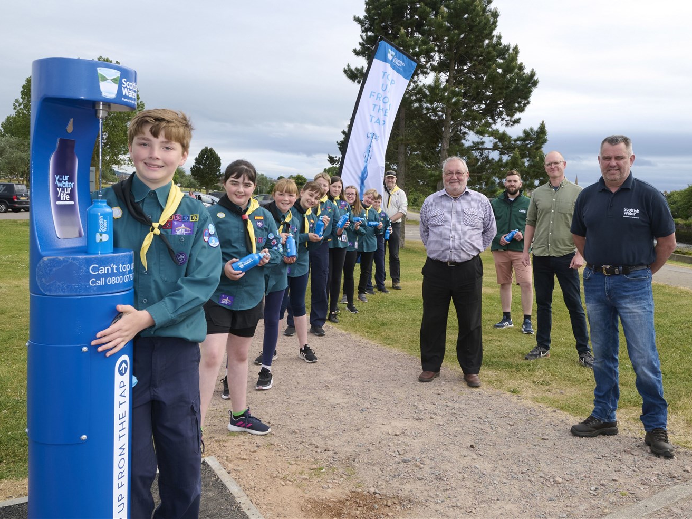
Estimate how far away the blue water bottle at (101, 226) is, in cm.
207.0
